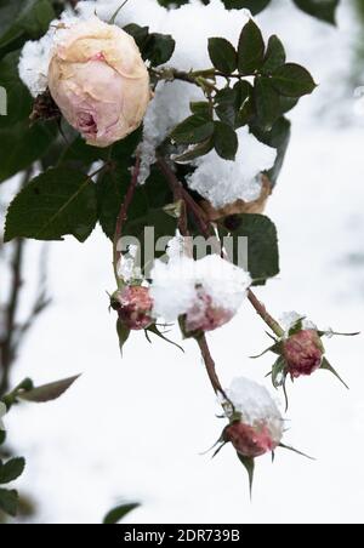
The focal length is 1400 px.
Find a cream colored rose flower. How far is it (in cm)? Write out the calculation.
Pixel: (98, 81)
Endpoints: (81, 22), (115, 141)
Apparent size = √((115 − 81)² + (141 − 22)²) = 124 px
Physical size ≈ 4.9 cm
Distance = focal length × physical size ÷ apparent size = 1400 × 4.9 ÷ 124 = 55.3 cm
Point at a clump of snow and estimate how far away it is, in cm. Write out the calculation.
Pixel: (193, 278)
Endpoints: (151, 286), (250, 281)
Apparent size = √((250 − 151)² + (286 − 281)²) = 99 px
Physical size ≈ 3.7 cm
Distance = focal length × physical size ÷ apparent size = 1400 × 3.7 ÷ 99 = 52.3 cm
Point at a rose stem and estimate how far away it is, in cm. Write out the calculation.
Pixel: (208, 234)
Endpoints: (159, 158), (280, 336)
Apparent size = √((280 − 159)² + (336 − 158)²) = 215 px
Physical size ≈ 8.7 cm
Distance = focal length × physical size ÷ apparent size = 1400 × 8.7 ÷ 215 = 56.7 cm
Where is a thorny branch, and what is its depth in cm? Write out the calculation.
Pixel: (206, 234)
Endpoints: (160, 157), (223, 394)
Apparent size = √((223 − 160)² + (394 − 157)²) = 245 px
Physical size ≈ 10.5 cm
Distance = focal length × physical size ÷ apparent size = 1400 × 10.5 ÷ 245 = 60.0 cm
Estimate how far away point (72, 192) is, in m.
0.631
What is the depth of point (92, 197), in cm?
63.5
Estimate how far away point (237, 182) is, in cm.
64.1
